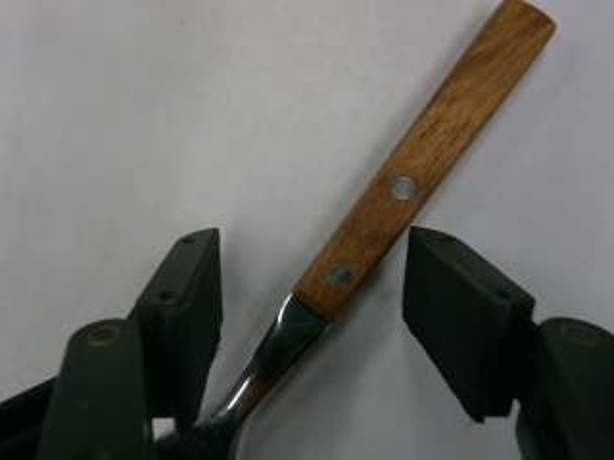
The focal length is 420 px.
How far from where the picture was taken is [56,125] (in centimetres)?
11.3

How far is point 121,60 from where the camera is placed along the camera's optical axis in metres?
0.115

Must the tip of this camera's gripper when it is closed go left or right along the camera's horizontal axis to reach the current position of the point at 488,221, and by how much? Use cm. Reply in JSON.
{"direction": "right", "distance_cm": 4.8}

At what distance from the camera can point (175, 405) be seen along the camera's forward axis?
0.068m

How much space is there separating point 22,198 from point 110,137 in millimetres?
30

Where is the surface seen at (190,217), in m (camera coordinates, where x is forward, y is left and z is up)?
(0.113, 0.032, 0.003)

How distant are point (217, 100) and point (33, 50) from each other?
55 mm

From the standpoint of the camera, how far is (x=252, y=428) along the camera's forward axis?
0.109m

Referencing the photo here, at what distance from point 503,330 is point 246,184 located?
0.073 meters

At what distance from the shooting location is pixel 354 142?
0.117 m

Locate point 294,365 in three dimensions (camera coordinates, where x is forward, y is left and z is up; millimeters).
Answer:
(104, 3, -34)

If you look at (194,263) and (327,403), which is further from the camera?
(327,403)

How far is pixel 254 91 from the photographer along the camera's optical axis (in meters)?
0.117

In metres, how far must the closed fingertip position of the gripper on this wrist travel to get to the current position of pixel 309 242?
0.004

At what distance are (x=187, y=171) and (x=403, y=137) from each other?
5.9 centimetres

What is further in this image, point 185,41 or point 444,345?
point 185,41

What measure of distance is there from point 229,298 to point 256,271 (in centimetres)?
1.0

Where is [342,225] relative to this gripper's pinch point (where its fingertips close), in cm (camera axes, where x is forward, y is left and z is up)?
(-0.9, -0.7, 0.9)

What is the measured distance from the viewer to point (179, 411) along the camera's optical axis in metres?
0.069

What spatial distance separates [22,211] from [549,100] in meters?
0.151

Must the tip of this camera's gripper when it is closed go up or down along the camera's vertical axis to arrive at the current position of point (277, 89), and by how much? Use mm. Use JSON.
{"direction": "up", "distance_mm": 47}

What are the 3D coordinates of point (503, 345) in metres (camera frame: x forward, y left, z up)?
(0.068, -0.031, -0.019)

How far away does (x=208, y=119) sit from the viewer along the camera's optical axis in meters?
0.115

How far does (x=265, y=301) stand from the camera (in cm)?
11.3
